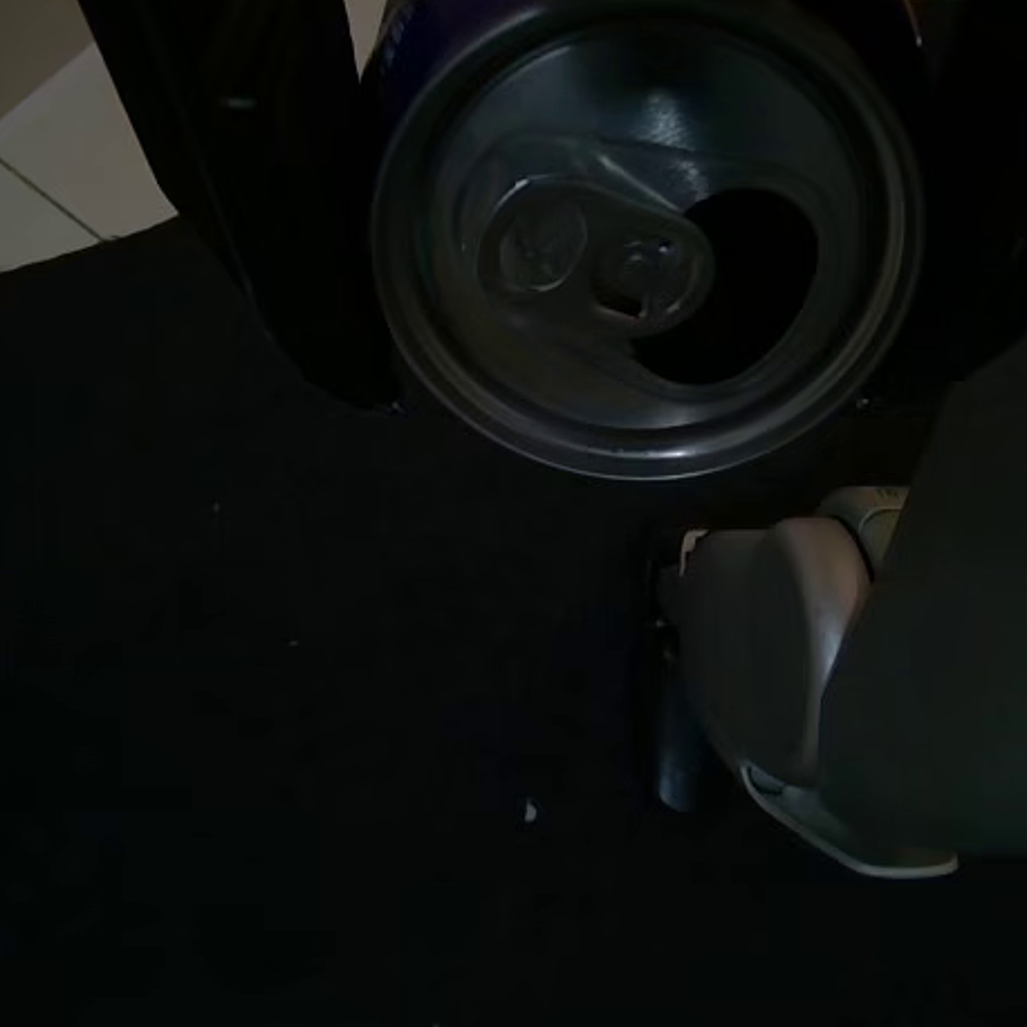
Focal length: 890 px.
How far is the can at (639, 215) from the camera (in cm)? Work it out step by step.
Actual size ~ 4.8 cm
Endpoints: (373, 215), (922, 215)
Apparent size = 922 - 373 = 549 px
Depth = focal length * actual size / apparent size = 890 * 4.8 / 549 = 7.8 cm
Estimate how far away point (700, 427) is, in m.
0.099
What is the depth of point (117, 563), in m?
0.583
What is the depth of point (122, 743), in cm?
54.5
